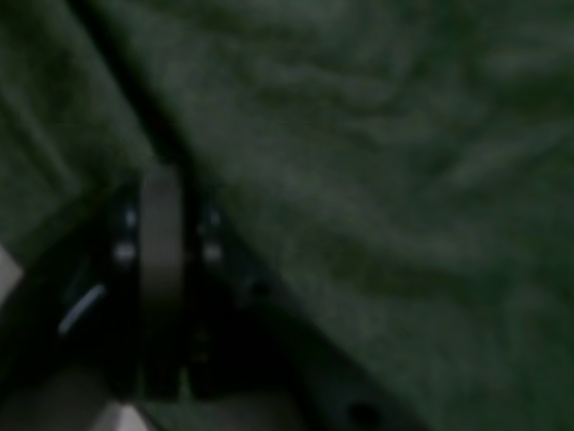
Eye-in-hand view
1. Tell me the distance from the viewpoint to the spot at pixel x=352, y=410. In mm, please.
Maybe 66 mm.
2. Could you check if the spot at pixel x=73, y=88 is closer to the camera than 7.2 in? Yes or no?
Yes.
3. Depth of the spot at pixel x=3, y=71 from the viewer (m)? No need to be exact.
Its depth is about 0.10 m.
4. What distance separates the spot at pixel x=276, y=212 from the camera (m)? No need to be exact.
0.13 m, roughly.
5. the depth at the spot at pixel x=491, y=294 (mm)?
Roughly 168 mm from the viewpoint.
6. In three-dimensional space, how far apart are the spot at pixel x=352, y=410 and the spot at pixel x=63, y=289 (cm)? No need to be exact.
~4 cm
